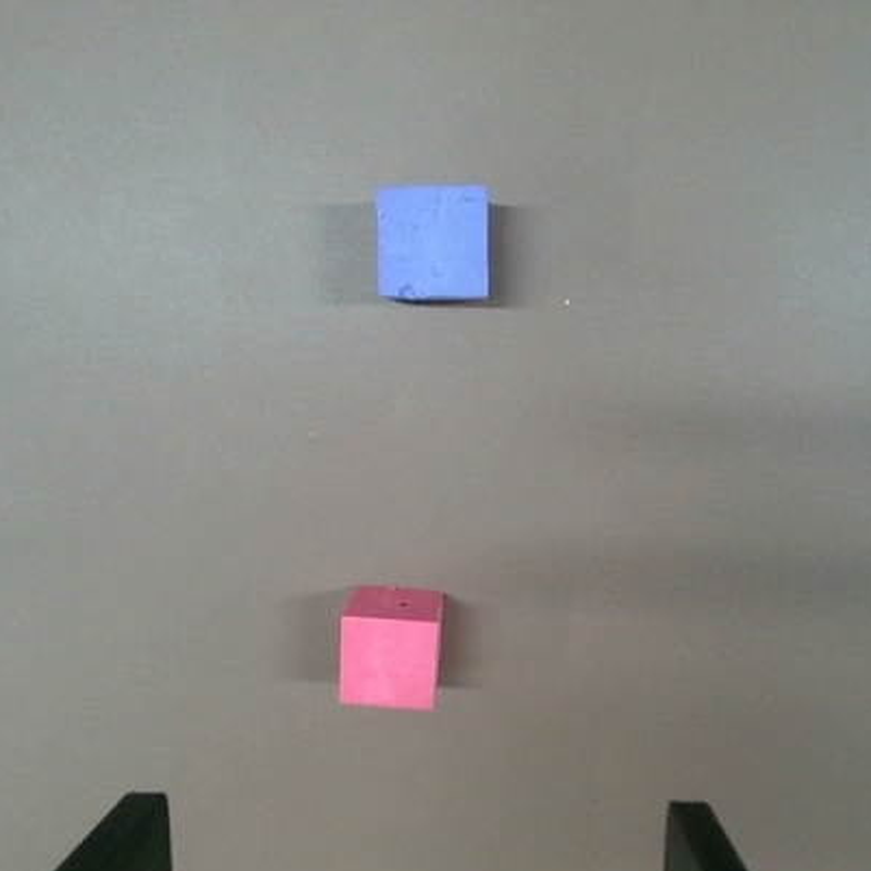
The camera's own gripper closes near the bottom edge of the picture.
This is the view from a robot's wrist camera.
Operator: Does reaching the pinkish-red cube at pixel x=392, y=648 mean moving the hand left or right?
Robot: Left.
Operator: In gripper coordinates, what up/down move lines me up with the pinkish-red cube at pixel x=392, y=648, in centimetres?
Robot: 4.2 cm down.
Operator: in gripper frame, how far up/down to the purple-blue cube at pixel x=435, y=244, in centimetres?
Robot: 19.3 cm up.
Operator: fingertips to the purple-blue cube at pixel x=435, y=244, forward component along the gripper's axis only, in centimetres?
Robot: 31.8 cm.
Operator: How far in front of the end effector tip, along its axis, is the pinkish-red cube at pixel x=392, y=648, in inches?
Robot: 14.0 in.
